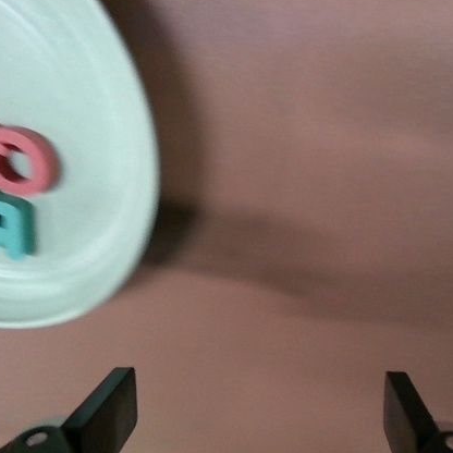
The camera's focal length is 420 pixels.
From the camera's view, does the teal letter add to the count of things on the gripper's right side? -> no
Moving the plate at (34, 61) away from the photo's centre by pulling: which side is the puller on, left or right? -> left
